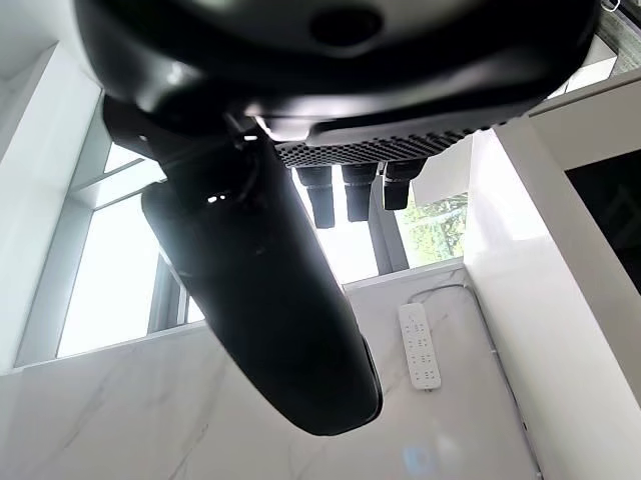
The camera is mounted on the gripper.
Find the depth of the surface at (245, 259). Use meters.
Estimated at 0.068 meters.
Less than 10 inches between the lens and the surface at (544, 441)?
no
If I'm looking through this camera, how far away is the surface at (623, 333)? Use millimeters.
Looks like 241 millimeters.
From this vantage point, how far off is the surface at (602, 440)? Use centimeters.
30.2 centimeters.
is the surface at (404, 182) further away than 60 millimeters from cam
yes
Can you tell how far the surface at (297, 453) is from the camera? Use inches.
That's 31.1 inches.
